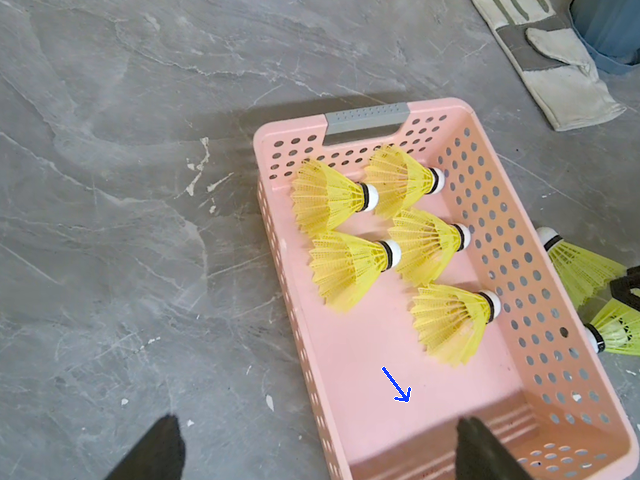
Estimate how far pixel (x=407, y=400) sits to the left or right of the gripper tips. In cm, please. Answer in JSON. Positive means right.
{"right_cm": 8.0}

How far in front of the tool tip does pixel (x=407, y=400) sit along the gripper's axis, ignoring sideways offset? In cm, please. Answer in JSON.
{"estimate_cm": 17.2}

